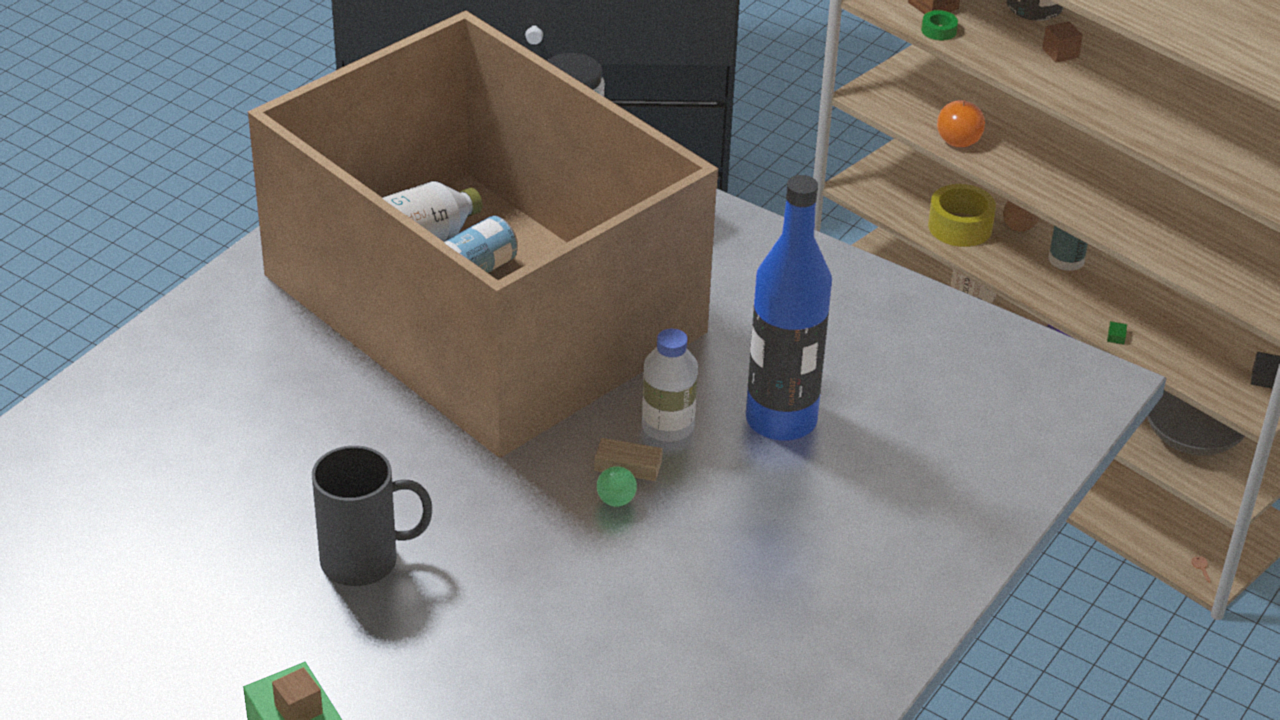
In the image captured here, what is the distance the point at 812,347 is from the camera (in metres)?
2.303

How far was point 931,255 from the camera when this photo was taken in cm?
355.2

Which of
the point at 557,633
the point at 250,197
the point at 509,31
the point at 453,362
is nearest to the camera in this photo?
the point at 557,633

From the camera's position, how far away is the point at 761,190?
13.972 ft

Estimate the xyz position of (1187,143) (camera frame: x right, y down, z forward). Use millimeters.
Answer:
(757, -299, 3178)

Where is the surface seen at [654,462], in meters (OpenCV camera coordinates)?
(0.015, 0.103, 2.318)

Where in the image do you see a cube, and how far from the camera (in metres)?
(297, 696), 1.947 metres

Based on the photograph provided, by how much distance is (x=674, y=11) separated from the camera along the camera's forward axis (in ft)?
12.089

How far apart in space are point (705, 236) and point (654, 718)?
0.559m

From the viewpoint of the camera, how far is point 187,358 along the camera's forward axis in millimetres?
2450

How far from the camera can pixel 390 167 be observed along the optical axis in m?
2.602

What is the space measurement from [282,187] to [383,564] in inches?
18.25

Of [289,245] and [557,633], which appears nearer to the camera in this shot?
[557,633]

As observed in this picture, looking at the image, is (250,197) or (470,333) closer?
(470,333)

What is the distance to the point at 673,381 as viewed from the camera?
2318 mm

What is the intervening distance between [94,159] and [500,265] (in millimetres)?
1935

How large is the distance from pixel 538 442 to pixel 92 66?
2.444 m

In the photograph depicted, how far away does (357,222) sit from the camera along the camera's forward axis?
234.6 centimetres
